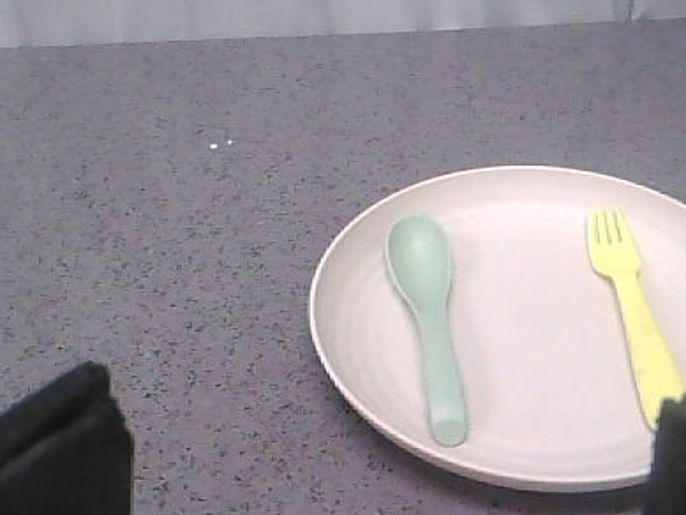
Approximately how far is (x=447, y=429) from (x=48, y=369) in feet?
0.68

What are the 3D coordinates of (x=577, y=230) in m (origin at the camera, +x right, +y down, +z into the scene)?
(0.135, -0.016, 0.490)

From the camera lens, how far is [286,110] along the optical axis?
2.135 ft

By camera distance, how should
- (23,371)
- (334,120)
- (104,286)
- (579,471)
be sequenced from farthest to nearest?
(334,120), (104,286), (23,371), (579,471)

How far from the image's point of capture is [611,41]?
70.7 centimetres

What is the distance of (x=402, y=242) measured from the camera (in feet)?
1.54

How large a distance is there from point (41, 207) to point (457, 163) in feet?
0.89

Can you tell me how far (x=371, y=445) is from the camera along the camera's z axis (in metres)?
0.39

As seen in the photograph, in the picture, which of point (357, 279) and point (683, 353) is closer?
point (683, 353)

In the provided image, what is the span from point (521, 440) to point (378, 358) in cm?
8.2

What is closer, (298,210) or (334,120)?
(298,210)

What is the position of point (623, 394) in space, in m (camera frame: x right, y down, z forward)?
(0.131, 0.064, 0.399)

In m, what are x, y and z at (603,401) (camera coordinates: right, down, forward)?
(0.122, 0.067, 0.398)

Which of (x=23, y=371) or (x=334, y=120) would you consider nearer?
(x=23, y=371)

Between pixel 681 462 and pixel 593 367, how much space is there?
329 mm

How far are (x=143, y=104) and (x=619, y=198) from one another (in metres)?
0.37

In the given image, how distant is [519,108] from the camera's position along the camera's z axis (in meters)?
0.63

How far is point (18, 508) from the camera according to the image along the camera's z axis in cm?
8.6

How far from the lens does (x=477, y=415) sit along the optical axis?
1.303 ft

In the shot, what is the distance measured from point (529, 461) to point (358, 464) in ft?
0.25

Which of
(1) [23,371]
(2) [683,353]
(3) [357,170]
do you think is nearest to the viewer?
(2) [683,353]

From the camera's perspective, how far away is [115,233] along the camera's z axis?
54.0 centimetres

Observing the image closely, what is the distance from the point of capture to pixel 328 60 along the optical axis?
0.71 metres
